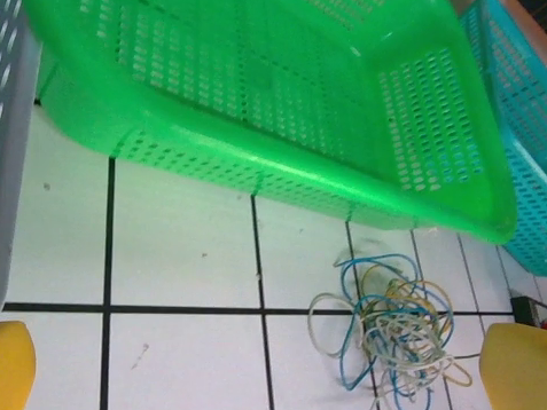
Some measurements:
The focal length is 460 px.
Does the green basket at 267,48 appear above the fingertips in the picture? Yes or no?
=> yes
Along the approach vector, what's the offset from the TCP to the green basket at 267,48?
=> around 0.308 meters
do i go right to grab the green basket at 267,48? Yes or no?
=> yes
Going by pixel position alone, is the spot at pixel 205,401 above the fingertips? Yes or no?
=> no
